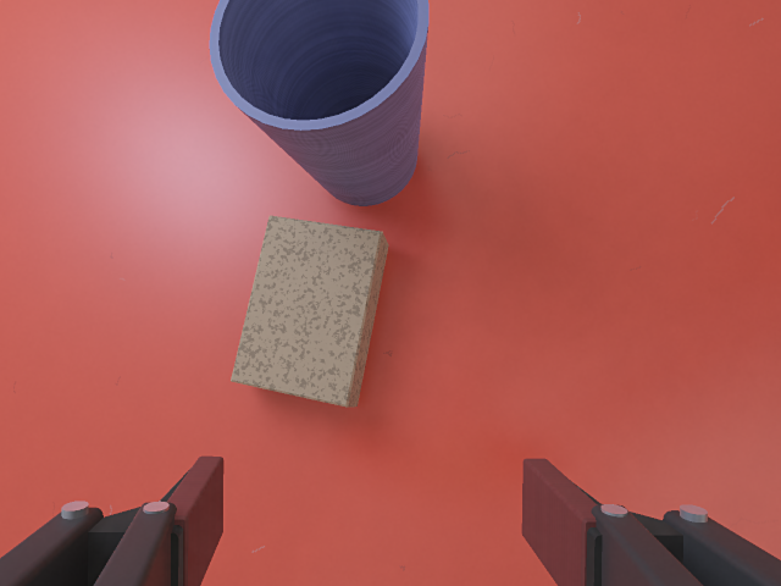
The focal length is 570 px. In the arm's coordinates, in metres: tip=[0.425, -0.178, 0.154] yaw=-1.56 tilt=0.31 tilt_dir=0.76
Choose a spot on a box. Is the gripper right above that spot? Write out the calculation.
Box: pixel (311, 310)
Going straight down, the gripper lands at: (405, 459)
Error right in the picture ≈ -0.033 m
Error up in the picture ≈ 0.057 m
Picture right, in the arm's axes = (cos(yaw), sin(yaw)) = (cos(-1.56), sin(-1.56)) = (0.011, -1.000)
Picture up, in the arm's axes = (-sin(yaw), cos(yaw)) = (1.000, 0.011)
Move = error right × picture right + error up × picture up = -0.033 × (0.011, -1.000) + 0.057 × (1.000, 0.011) = (0.057, 0.034) m
Goal = tip + move = (0.425, -0.178) + (0.057, 0.034) = (0.482, -0.144) m
Distance to move = √(0.057² + 0.034²) = 0.066 m
Lined up (within 0.02 m)? 0.066 ≥ 0.02, so no
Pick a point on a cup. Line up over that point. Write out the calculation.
Cup: pixel (330, 61)
Going straight down, the gripper lands at: (405, 459)
Error right in the picture ≈ -0.023 m
Error up in the picture ≈ 0.153 m
Picture right, in the arm's axes = (cos(yaw), sin(yaw)) = (cos(-1.56), sin(-1.56)) = (0.011, -1.000)
Picture up, in the arm's axes = (-sin(yaw), cos(yaw)) = (1.000, 0.011)
Move = error right × picture right + error up × picture up = -0.023 × (0.011, -1.000) + 0.153 × (1.000, 0.011) = (0.153, 0.025) m
Goal = tip + move = (0.425, -0.178) + (0.153, 0.025) = (0.578, -0.153) m
Distance to move = √(0.153² + 0.025²) = 0.155 m
Lined up already (within 0.02 m)? 0.155 ≥ 0.02, so no
